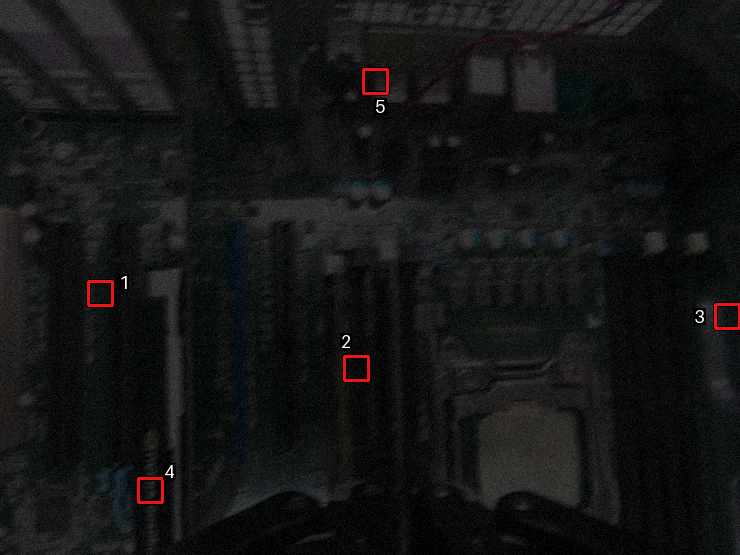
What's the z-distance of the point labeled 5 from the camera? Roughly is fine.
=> 18 centimeters
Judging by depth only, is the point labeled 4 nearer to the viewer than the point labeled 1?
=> Yes
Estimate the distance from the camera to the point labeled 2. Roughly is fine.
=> 18 centimeters
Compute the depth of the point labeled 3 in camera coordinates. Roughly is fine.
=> 20 centimeters
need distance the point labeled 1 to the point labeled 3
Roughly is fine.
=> 26 centimeters
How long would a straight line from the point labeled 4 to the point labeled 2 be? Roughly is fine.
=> 9 centimeters
